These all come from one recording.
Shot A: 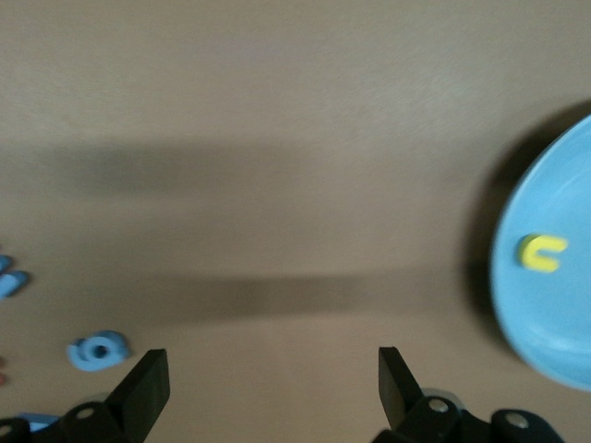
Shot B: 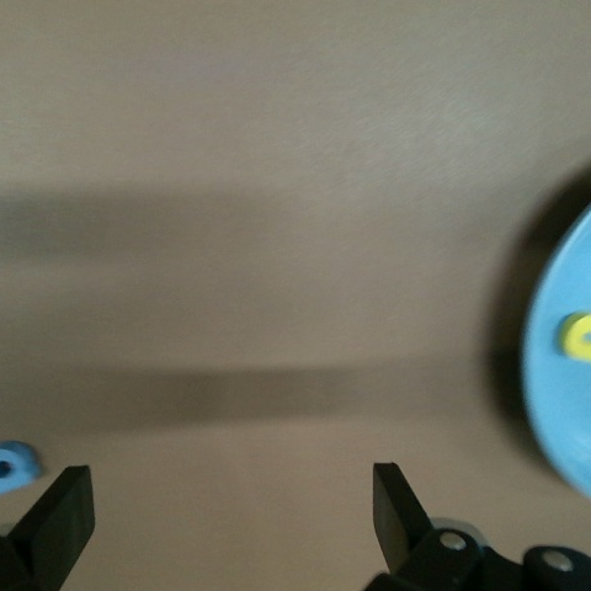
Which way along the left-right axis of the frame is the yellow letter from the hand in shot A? Right.
